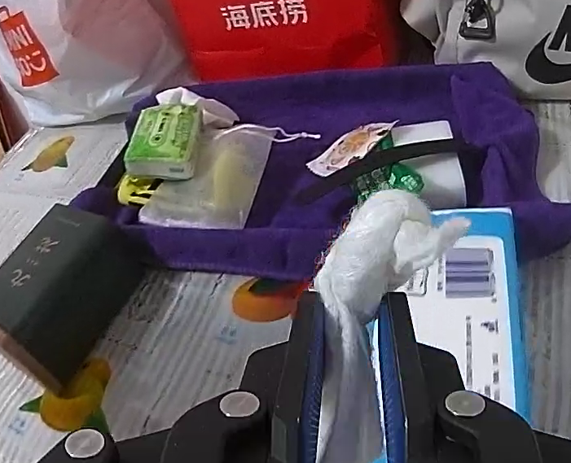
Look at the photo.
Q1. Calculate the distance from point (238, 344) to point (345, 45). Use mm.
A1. 304 mm

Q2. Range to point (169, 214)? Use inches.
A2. 14.7 in

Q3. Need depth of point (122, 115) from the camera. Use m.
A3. 0.585 m

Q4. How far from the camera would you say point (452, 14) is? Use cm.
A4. 41.3 cm

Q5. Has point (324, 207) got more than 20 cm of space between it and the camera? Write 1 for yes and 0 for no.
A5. 1

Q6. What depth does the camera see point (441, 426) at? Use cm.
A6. 7.3 cm

